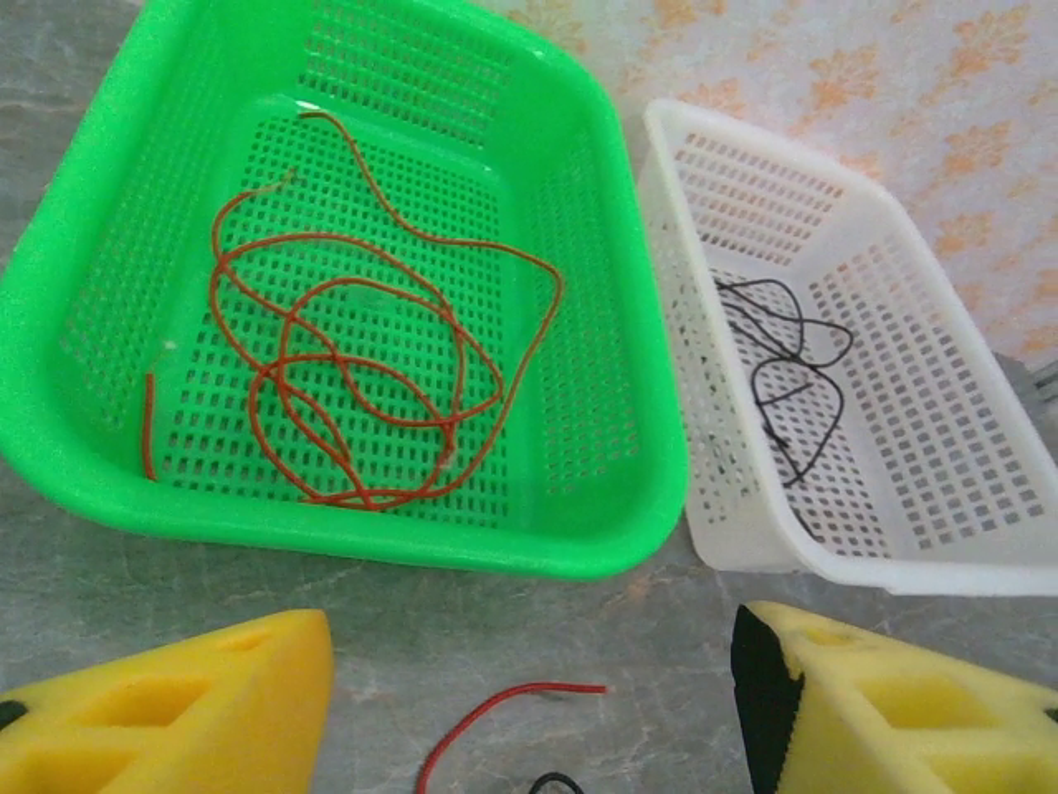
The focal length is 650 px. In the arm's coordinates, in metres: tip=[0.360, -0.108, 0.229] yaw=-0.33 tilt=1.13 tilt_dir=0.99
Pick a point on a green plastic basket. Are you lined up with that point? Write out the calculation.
Green plastic basket: pixel (490, 139)
Where the gripper would land if lowered straight down: (282, 774)
Error right in the image ≈ 0.059 m
Error up in the image ≈ 0.405 m
Image right, in the arm's axes = (cos(yaw), sin(yaw)) = (cos(-0.33), sin(-0.33)) = (0.946, -0.324)
Image up, in the arm's axes = (-sin(yaw), cos(yaw)) = (0.324, 0.946)
Move = error right × image right + error up × image up = 0.059 × (0.946, -0.324) + 0.405 × (0.324, 0.946) = (0.187, 0.364) m
Goal = tip + move = (0.360, -0.108) + (0.187, 0.364) = (0.547, 0.256) m
Distance to move = √(0.187² + 0.364²) = 0.409 m
Lined up (within 0.02 m)? 0.409 ≥ 0.02, so no
